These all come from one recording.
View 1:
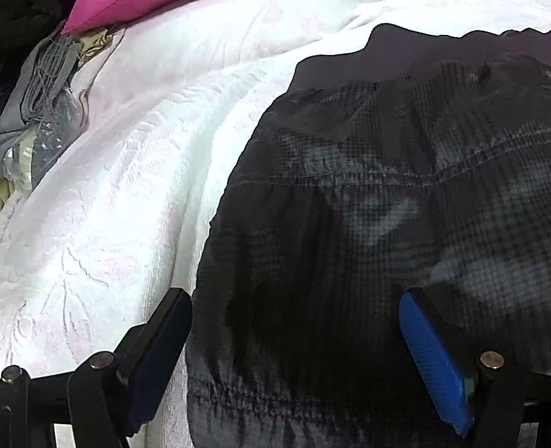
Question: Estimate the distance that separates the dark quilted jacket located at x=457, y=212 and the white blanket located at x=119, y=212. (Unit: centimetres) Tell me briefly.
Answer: It's about 27.4 centimetres.

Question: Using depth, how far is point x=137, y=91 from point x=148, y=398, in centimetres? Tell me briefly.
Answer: Approximately 50.3 centimetres.

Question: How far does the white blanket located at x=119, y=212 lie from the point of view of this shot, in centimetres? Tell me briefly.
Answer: Around 28.8 centimetres.

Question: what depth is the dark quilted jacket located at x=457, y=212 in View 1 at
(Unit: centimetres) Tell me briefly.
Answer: About 12.7 centimetres from the camera.

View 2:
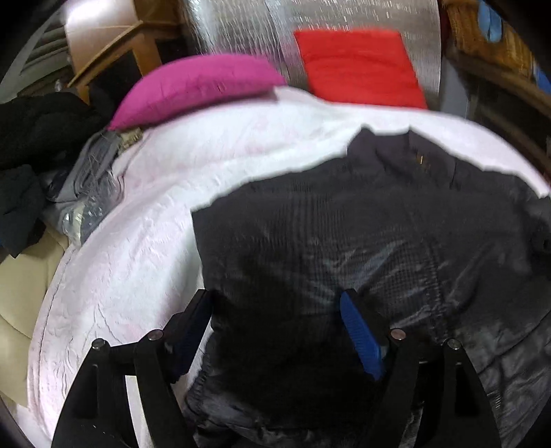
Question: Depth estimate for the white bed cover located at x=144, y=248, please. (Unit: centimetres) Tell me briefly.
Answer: Roughly 23.2 centimetres from the viewpoint.

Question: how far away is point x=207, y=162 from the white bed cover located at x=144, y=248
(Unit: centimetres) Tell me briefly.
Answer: Just about 20.9 centimetres.

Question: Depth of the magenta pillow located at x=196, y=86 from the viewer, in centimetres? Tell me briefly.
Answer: Close to 29.6 centimetres.

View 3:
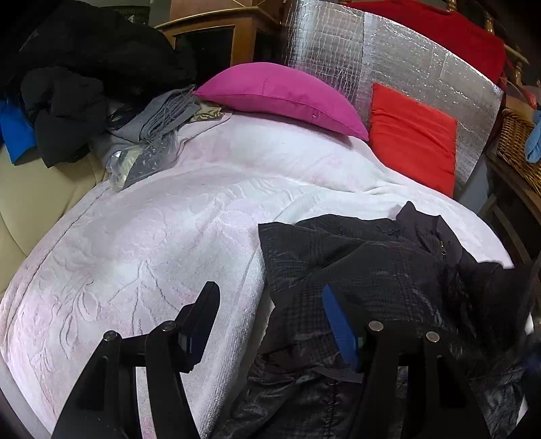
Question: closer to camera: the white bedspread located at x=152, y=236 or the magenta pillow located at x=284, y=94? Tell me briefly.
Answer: The white bedspread.

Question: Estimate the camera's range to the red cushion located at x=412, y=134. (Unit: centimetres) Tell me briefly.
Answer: I'd estimate 53.3 centimetres.

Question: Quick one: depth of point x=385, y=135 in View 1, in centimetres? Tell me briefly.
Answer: Around 16.5 centimetres.

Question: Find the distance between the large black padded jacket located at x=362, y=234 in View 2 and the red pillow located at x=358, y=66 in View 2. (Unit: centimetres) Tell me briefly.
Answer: My estimate is 61.0 centimetres.

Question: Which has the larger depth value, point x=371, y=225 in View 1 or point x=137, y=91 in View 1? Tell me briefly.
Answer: Point x=137, y=91 in View 1 is further.

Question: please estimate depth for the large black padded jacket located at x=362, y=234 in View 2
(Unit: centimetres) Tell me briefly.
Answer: Approximately 14.3 centimetres.

